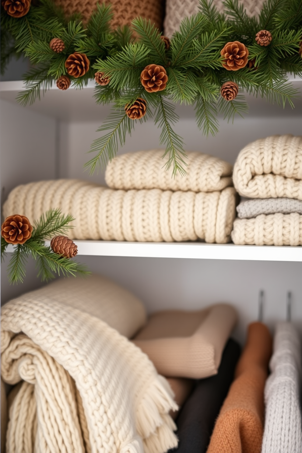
Compared with the folded knitted blanket at (130, 212), is the brown pinecone at (234, 55) farther from the camera? Reply YES or NO.
NO

Does pixel (5, 146) appear closer to the camera than the small pinecone at (154, 78) in this picture? Reply YES or NO.
NO

Can you tell how far pixel (236, 143) is from the camera? I need it in cm. Number only.
144.4

Could you estimate how far pixel (266, 178) is from the camera? I need it in cm. Number only.
112.3

I want to know how far pixel (199, 144) is from the camera. I need it in cm. Number only.
146.5

Estimate, in the real 3D scene, the distance from the brown pinecone at (234, 55) to pixel (236, 143). I need it in cm. Number only.
43.0

